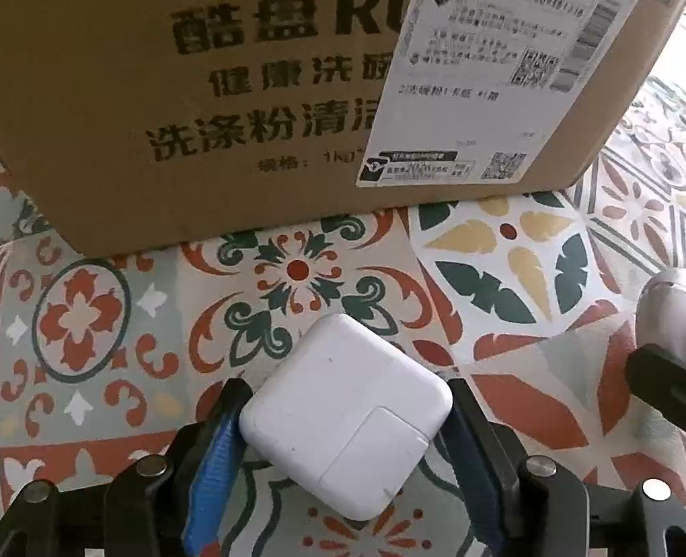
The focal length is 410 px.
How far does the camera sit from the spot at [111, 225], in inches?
5

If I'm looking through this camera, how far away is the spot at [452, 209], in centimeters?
17

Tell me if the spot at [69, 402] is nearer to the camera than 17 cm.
yep

